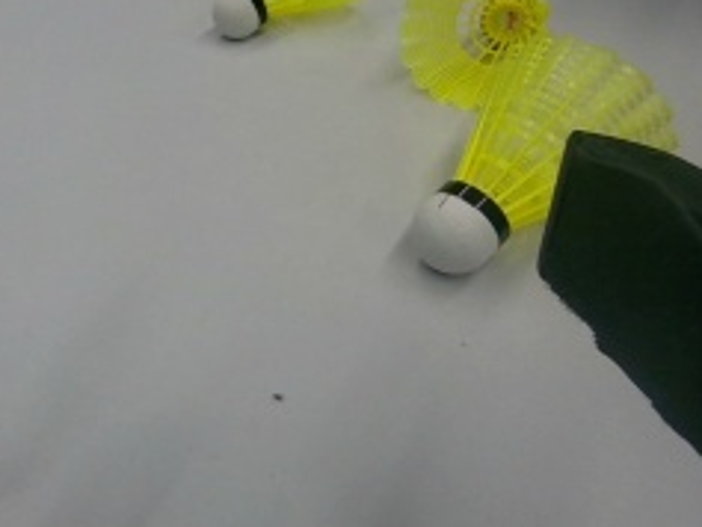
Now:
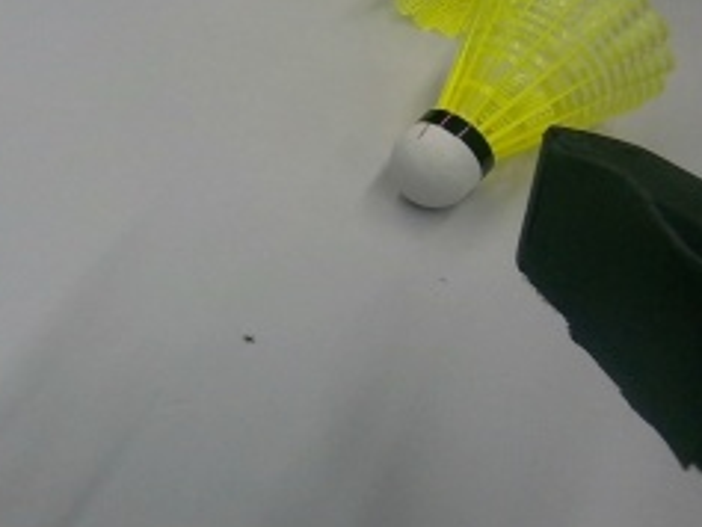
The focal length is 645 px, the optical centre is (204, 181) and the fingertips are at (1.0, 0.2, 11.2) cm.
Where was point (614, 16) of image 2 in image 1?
[621, 98]
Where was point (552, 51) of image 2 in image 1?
[563, 129]
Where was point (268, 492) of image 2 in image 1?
out of view
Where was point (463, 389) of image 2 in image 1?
[487, 450]
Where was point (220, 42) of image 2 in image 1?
[245, 110]
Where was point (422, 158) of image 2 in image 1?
[441, 227]
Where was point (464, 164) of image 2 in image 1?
[482, 233]
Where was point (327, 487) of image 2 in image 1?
out of view
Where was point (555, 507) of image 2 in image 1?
out of view
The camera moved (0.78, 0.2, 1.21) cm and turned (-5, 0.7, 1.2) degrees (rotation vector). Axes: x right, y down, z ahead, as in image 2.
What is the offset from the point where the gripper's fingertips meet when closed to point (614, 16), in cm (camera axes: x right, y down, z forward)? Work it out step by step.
Match in image 1: (621, 98)
Lens distortion: small, but the parallax is too slight for a reliable depth
Depth ≈ 18.9 cm
Right of the camera = (x − centre x) × depth ÷ focal length = (614 − 204) × 18.9 ÷ 645 = 12.0 cm
Down from the camera = (y − centre y) × depth ÷ focal length = (16 − 181) × 18.9 ÷ 645 = -4.8 cm
Offset = (right, down, depth) − fingertips = (12.0, -4.8, 18.9) − (1.0, 0.2, 11.2) = (11.0, -5.0, 7.7) cm
Is that point where the fingertips would close? no
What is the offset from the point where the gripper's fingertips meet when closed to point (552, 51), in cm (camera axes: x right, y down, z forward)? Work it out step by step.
Match in image 1: (563, 129)
Lens distortion: small
Corrected for the turn = (563, 129) rotated by (5, -0.7, -1.2) degrees = (555, 65)
Parallax in y = 65 − 51 = 14 px
Pixels from centre = 65 − 181 = -116 px
Depth = (focal length × move down − pixels from centre × move ahead) ÷ parallax = (645 × 0.2 − (-116) × 1.21) ÷ 14 = (129 − (-140.36)) ÷ 14 = 269.36 ÷ 14 = 19.2 cm
Right of the camera = (x − centre x) × depth ÷ focal length = (552 − 204) × 19.2 ÷ 645 = 10.4 cm
Down from the camera = (y − centre y) × depth ÷ focal length = (51 − 181) × 19.2 ÷ 645 = -3.9 cm
Offset = (right, down, depth) − fingertips = (10.4, -3.9, 19.2) − (1.0, 0.2, 11.2) = (9.4, -4.1, 8.0) cm
Is that point where the fingertips would close? no
